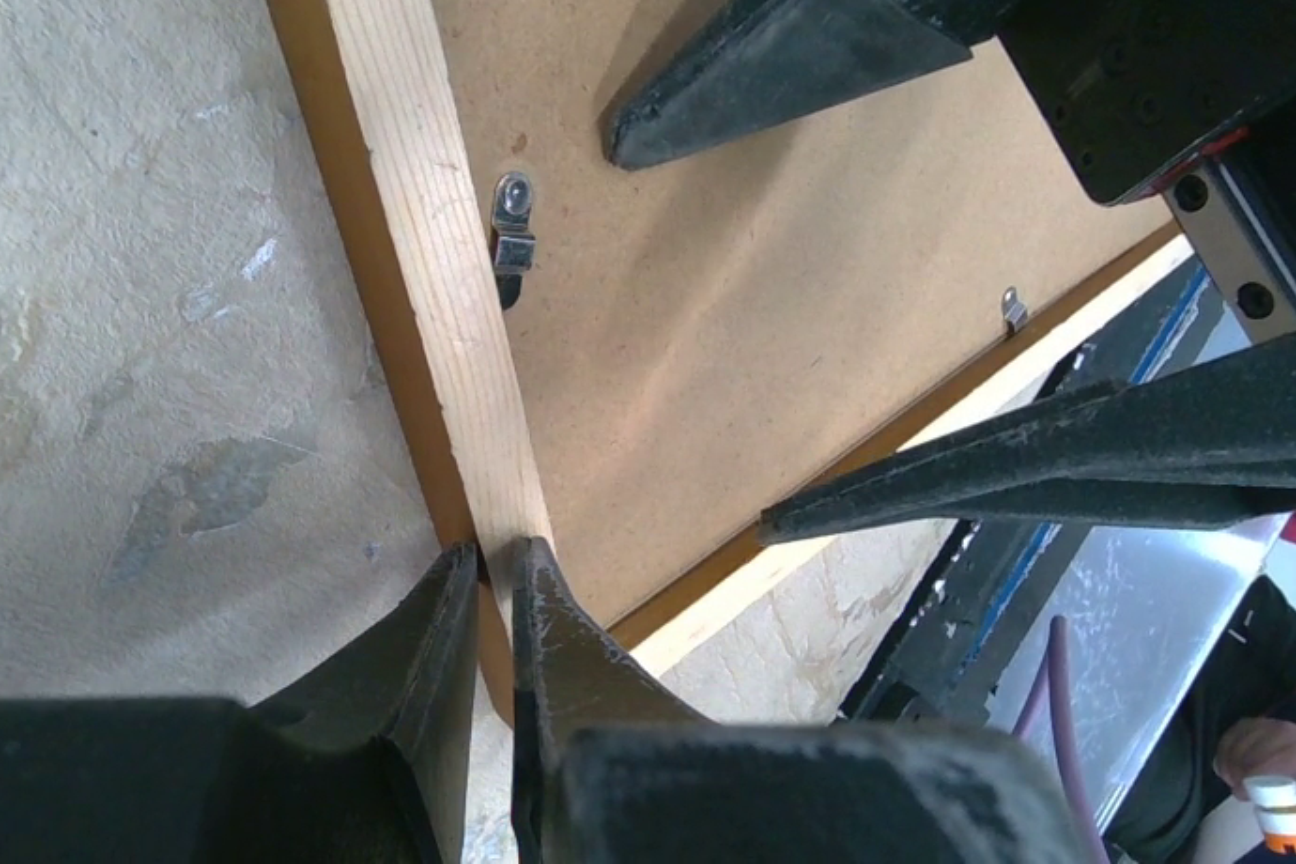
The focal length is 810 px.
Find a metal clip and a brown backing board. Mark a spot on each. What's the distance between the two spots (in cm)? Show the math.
Metal clip: pixel (515, 196), depth ≈ 13.5 cm
Brown backing board: pixel (765, 286), depth ≈ 18.1 cm
Difference in the image plane ≈ 5.5 cm
Depth difference = 18.1 - 13.5 = 4.6 cm
Distance = √(difference in the image plane² + depth difference²) = √(5.5² + 4.6²) = 7.2 cm
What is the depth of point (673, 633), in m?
0.19
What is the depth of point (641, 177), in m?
0.15
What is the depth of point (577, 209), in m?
0.14
